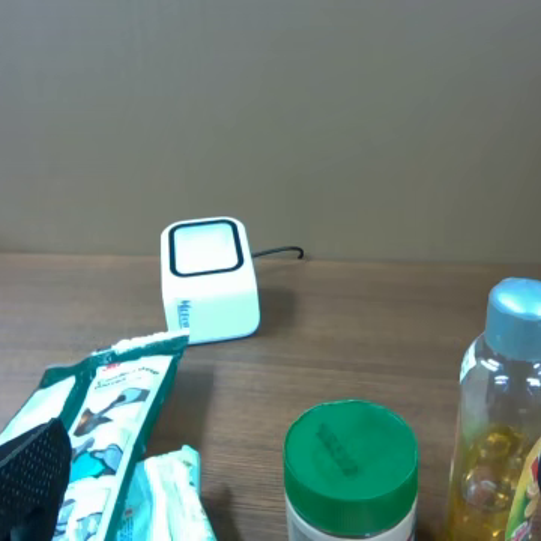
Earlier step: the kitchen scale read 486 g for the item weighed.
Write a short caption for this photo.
A white boxy device with a black cable sits behind packets, a jar and a bottle.
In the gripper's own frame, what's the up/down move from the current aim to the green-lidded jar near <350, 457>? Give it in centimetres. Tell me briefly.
Looks like 10.1cm down.
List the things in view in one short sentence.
There is a white device with a dark-framed window, green and white packets, a green-lidded jar, a blue-capped bottle of yellow liquid, and part of a black gripper.
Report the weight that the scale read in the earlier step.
486 g
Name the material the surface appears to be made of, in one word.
Wood
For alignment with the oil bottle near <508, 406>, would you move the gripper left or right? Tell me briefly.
Right, as far as I can tell.
